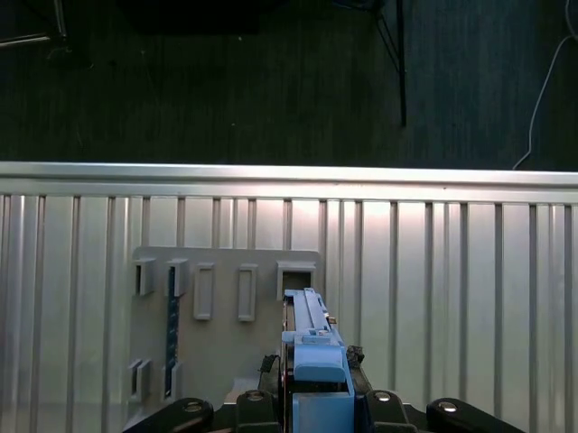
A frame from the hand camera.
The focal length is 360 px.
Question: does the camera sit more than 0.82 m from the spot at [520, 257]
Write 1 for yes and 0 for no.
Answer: 0

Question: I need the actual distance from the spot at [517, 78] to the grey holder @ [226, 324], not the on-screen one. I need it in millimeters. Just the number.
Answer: 1326

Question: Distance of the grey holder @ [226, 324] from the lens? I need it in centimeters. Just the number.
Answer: 38.4

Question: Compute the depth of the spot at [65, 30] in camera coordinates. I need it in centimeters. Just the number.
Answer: 111.2

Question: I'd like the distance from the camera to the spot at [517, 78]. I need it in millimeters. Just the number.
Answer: 1207

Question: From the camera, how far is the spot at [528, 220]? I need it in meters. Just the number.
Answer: 0.398

